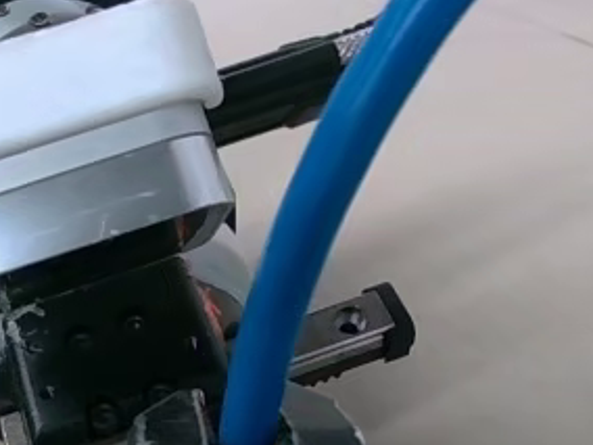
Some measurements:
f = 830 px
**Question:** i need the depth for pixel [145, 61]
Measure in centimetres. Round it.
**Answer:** 11 centimetres

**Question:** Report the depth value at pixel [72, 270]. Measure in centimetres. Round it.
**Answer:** 12 centimetres

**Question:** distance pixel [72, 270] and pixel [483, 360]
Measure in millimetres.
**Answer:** 146 millimetres

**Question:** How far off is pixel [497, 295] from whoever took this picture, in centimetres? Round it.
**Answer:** 25 centimetres

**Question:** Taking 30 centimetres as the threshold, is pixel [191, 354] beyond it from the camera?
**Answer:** no

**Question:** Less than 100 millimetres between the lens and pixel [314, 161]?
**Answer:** yes

